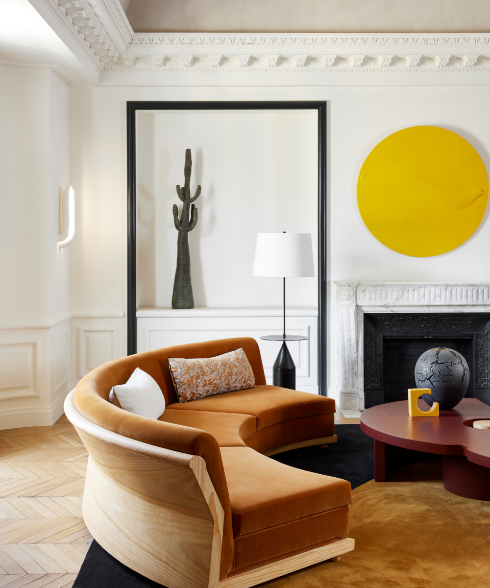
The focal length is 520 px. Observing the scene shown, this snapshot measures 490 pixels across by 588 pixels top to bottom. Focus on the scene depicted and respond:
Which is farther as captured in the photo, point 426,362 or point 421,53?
point 421,53

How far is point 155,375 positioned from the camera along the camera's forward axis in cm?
329

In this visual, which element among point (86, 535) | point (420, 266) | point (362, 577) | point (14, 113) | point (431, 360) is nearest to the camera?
point (362, 577)

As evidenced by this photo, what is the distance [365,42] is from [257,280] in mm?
2287

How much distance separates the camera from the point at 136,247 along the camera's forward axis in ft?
15.4

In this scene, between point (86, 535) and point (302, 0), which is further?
point (302, 0)

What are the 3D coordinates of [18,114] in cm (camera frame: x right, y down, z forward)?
(-174, -137, 398)

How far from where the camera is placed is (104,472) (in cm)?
222

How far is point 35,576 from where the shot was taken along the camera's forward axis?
6.93ft

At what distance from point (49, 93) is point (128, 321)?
1.97 meters

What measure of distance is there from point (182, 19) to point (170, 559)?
4215 mm

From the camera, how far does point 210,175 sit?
16.3ft

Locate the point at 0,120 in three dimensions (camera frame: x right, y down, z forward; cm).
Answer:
(-184, -131, 392)

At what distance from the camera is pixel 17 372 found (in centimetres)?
402

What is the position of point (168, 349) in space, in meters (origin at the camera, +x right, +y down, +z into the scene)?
(-0.51, 0.37, 3.49)

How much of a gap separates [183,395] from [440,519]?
1630 millimetres

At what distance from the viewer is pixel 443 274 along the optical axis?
471 cm

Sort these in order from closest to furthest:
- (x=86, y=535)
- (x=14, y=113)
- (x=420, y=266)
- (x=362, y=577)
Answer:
(x=362, y=577), (x=86, y=535), (x=14, y=113), (x=420, y=266)

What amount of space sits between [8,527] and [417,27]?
482 cm

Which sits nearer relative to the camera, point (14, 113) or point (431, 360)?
point (431, 360)

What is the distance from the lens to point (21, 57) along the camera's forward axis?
381cm

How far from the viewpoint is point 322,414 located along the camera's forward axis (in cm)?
357

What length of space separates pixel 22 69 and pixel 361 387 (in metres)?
3.72
